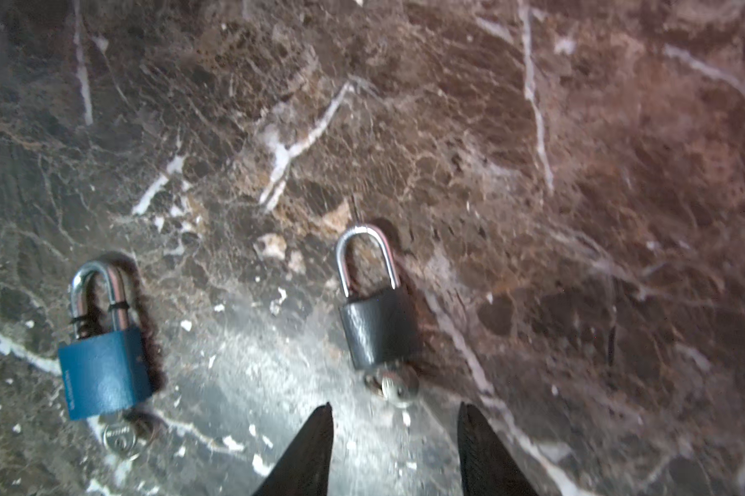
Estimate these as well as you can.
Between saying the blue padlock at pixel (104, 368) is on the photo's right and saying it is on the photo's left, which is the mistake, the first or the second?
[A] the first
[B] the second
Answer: A
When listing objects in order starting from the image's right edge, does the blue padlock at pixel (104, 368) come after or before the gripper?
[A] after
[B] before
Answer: A
